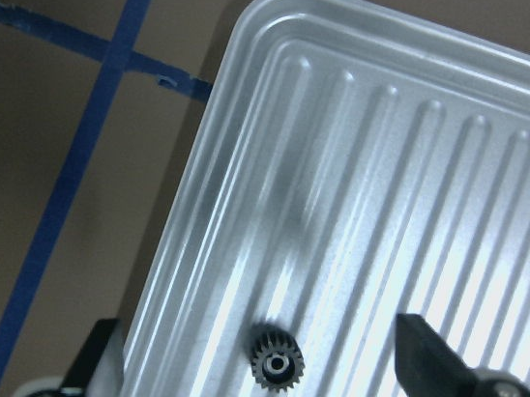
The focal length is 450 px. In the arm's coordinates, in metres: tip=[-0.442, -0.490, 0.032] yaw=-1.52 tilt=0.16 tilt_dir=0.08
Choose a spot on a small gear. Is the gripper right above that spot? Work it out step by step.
Small gear: pixel (277, 362)
Going straight down, the gripper lands at: (251, 305)
Offset right in the picture ~ 0.010 m
Offset up in the picture ~ -0.022 m
Picture right, in the arm's axes = (cos(yaw), sin(yaw)) = (cos(-1.52), sin(-1.52)) = (0.051, -0.999)
Picture up, in the arm's axes = (-sin(yaw), cos(yaw)) = (0.999, 0.051)
Move = offset right * picture right + offset up * picture up = 0.010 * (0.051, -0.999) + (-0.022) * (0.999, 0.051) = (-0.021, -0.011) m
Goal = tip + move = (-0.442, -0.490) + (-0.021, -0.011) = (-0.463, -0.501) m
Distance to move = sqrt((-0.021)**2 + (-0.011)**2) = 0.024 m
Lined up (within 0.02 m)? 0.024 >= 0.02, so no
